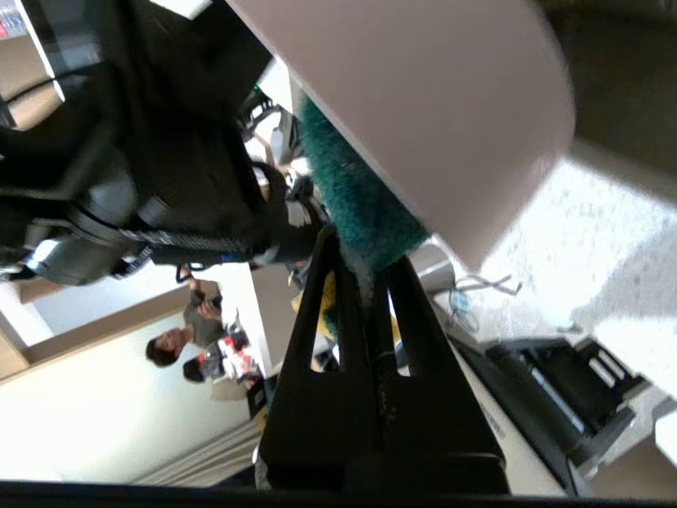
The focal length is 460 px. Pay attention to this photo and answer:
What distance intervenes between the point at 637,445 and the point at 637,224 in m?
1.120

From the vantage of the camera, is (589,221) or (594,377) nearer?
(589,221)

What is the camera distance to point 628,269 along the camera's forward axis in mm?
243

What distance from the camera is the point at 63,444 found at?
3763mm

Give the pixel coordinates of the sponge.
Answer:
(355, 197)

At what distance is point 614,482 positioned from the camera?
1.145 meters

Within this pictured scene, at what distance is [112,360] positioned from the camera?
11.665 ft

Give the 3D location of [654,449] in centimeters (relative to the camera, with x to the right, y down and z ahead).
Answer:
(71.5, 44.4, 106.8)

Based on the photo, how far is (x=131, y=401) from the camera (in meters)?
3.863

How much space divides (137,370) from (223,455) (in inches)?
52.21

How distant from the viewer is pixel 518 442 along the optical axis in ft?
1.474

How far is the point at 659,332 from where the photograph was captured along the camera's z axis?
0.242 m

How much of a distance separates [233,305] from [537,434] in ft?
4.926

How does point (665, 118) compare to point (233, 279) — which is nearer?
point (665, 118)

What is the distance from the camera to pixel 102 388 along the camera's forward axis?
11.954 ft

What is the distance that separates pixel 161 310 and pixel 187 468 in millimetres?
1765

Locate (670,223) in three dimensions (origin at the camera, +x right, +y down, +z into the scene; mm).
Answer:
(152, -14, 217)

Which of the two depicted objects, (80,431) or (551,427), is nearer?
(551,427)
